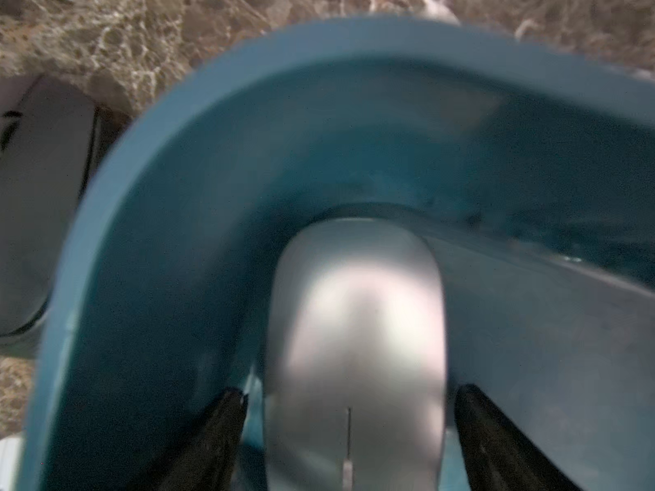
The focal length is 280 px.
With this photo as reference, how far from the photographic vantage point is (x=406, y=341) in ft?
0.249

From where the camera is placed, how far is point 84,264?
0.150 feet

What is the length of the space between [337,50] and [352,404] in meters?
0.077

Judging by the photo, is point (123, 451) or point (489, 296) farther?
point (489, 296)

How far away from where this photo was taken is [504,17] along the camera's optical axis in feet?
0.299

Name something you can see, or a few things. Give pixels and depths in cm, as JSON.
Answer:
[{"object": "silver-white mouse", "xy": [355, 314], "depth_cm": 7.8}]

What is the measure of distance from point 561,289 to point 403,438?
0.240 ft

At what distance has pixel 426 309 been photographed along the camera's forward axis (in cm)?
7.6

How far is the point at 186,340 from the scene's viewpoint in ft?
0.228

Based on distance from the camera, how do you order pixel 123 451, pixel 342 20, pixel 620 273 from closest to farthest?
pixel 342 20 < pixel 123 451 < pixel 620 273

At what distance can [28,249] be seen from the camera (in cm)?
9.3

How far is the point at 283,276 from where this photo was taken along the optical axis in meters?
0.083

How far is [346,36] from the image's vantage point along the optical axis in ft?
0.119

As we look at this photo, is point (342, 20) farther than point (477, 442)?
No

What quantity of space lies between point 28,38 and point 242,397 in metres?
0.161

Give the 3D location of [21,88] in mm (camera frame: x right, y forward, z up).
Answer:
(-105, 102, 50)

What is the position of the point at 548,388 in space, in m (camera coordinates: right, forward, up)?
(0.080, 0.094, -0.048)

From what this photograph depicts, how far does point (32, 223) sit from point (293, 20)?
10.7cm
